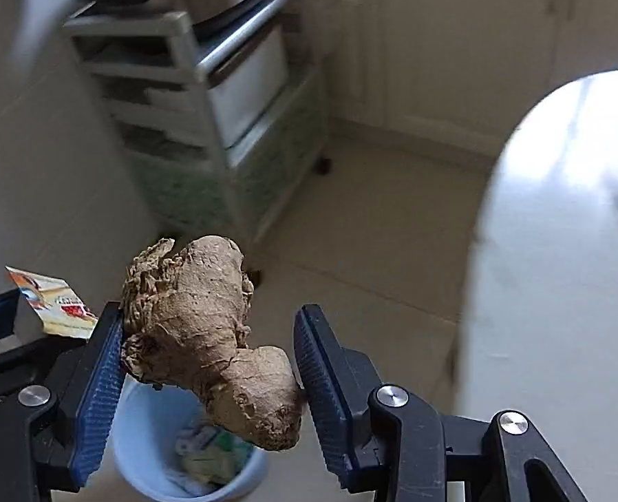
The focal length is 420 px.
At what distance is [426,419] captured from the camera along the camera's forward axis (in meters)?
0.08

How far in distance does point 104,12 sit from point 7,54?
195 mm

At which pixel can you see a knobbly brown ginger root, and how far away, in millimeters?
(207, 330), 102 millimeters

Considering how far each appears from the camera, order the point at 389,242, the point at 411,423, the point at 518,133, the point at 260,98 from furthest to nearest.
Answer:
the point at 389,242, the point at 260,98, the point at 518,133, the point at 411,423

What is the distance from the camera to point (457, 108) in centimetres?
102.4

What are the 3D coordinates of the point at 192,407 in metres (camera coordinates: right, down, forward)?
(-0.203, 0.293, 0.736)

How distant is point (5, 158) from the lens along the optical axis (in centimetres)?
62.9

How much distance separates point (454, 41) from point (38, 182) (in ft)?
3.18

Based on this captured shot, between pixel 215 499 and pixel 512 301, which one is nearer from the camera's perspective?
pixel 512 301

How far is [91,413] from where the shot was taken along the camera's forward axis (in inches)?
2.85

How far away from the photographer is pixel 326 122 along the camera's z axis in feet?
3.76

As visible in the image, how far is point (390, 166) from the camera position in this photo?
1243mm

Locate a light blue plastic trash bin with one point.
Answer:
[190, 461]

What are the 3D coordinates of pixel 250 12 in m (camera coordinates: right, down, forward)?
(-0.088, -0.426, 0.678)

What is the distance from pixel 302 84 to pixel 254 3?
0.28 metres

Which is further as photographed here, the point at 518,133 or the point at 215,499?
the point at 215,499

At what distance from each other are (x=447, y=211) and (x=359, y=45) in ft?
1.62

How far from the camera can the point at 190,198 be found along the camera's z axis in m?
0.93

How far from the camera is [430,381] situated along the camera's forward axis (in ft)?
2.87
